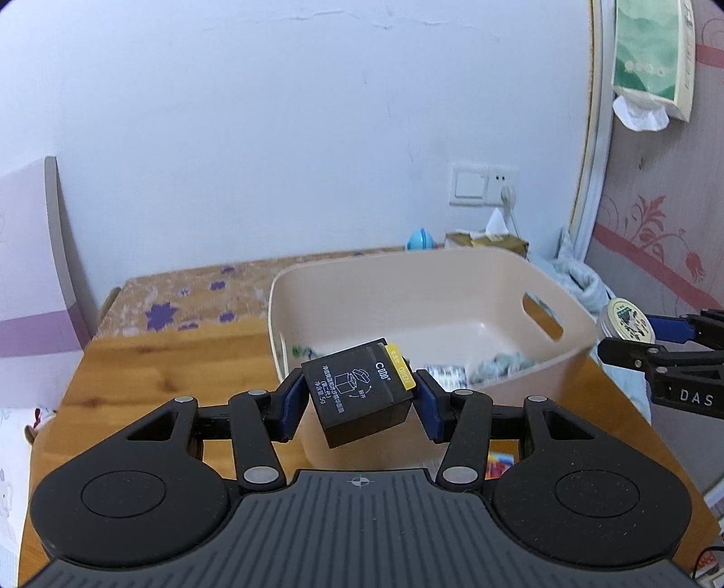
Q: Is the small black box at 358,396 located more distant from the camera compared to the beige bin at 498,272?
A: No.
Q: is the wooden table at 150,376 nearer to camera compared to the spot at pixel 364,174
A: Yes.
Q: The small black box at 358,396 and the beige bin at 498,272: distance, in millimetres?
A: 348 mm.
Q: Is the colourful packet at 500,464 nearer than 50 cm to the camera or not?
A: Yes.
